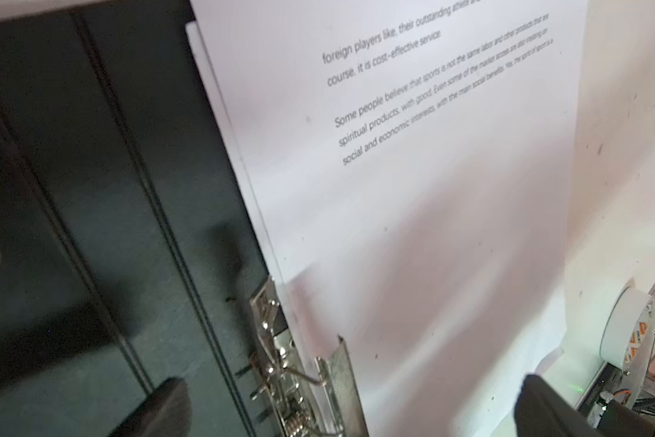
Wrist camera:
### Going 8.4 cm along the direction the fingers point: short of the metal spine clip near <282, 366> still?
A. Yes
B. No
B

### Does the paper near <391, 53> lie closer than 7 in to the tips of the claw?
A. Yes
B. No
A

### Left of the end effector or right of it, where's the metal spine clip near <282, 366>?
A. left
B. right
A

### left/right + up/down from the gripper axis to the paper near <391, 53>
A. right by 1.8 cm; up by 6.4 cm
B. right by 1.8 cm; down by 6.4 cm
A

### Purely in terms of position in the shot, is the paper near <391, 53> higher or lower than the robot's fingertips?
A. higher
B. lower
A

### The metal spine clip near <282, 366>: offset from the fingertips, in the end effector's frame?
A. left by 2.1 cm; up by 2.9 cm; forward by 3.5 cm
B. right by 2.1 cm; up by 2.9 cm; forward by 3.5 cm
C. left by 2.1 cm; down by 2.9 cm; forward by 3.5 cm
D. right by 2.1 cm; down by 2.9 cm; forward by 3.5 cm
C

